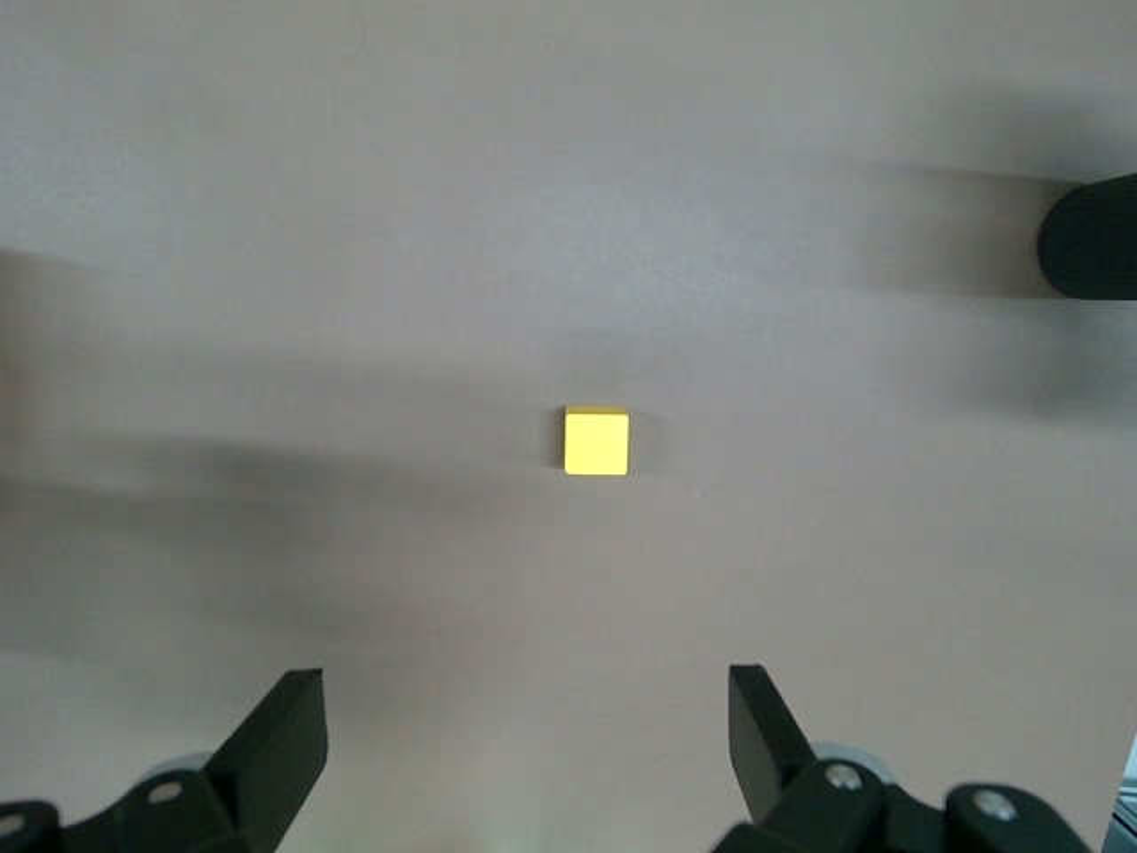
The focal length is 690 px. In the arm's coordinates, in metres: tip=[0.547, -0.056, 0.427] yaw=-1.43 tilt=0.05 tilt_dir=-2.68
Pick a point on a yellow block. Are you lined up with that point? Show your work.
Yellow block: pixel (597, 430)
Spot straight below the gripper: (546, 416)
Offset right in the image ≈ 0.041 m
Offset up in the image ≈ -0.007 m
Image right, in the arm's axes = (cos(yaw), sin(yaw)) = (cos(-1.43), sin(-1.43)) = (0.140, -0.990)
Image up, in the arm's axes = (-sin(yaw), cos(yaw)) = (0.990, 0.140)
Move = offset right · image right + offset up · image up = 0.041 · (0.140, -0.990) + (-0.007) · (0.990, 0.140) = (-0.001, -0.042) m
Target = tip + move = (0.547, -0.056) + (-0.001, -0.042) = (0.546, -0.098) m
Distance to move = √((-0.001)² + (-0.042)²) = 0.042 m
Lined up (within 0.02 m)? 0.042 ≥ 0.02, so no
